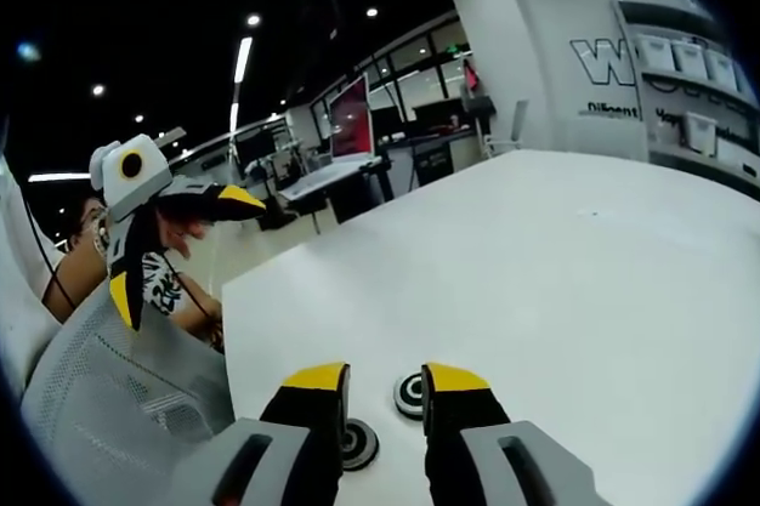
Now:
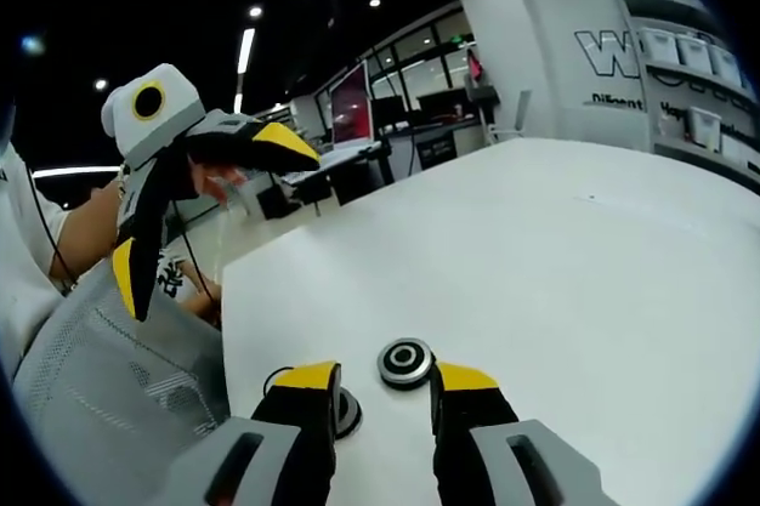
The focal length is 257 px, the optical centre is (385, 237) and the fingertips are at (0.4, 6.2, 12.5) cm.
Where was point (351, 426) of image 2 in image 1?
[370, 458]
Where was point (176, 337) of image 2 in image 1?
[174, 358]
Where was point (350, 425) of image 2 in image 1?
[369, 457]
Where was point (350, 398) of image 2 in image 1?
[367, 430]
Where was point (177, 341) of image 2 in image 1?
[175, 361]
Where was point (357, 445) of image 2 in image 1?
[375, 475]
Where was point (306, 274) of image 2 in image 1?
[308, 297]
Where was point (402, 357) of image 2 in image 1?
[418, 389]
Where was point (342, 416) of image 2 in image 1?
[361, 450]
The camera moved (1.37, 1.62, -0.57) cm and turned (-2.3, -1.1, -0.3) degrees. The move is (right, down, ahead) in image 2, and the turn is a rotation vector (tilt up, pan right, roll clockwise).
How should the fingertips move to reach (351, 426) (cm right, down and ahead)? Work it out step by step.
In image 1: (370, 458)
Lens distortion: too large to triangulate
Depth by eye ≈ 14.0 cm
Right of the camera ≈ -2.4 cm
Down from the camera ≈ 12.9 cm
Offset = (right, down, depth) - fingertips = (-2.4, 12.9, 14.0) - (0.4, 6.2, 12.5) = (-2.8, 6.7, 1.5) cm
If I closed now, would that point be between the fingertips? no
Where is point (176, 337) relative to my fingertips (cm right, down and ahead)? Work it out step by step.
In image 1: (174, 358)
Lens distortion: too large to triangulate
Depth by eye ≈ 20.7 cm
Right of the camera ≈ -24.3 cm
Down from the camera ≈ 11.7 cm
Offset = (right, down, depth) - fingertips = (-24.3, 11.7, 20.7) - (0.4, 6.2, 12.5) = (-24.7, 5.5, 8.2) cm
If I closed now, would that point be between the fingertips? no
